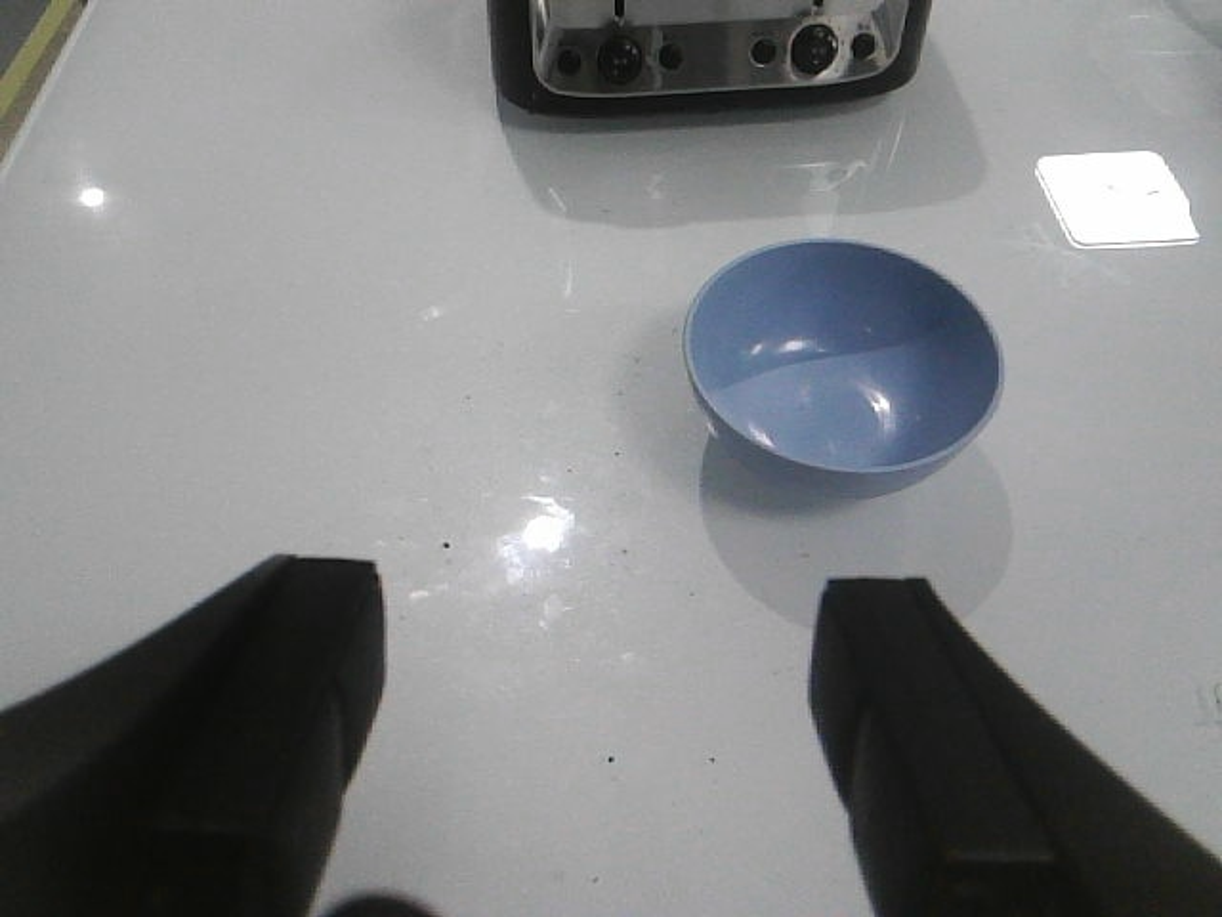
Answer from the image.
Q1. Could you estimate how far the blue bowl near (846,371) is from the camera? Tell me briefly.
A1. The distance from the camera to the blue bowl near (846,371) is 18.1in.

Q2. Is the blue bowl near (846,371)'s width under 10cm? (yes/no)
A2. no

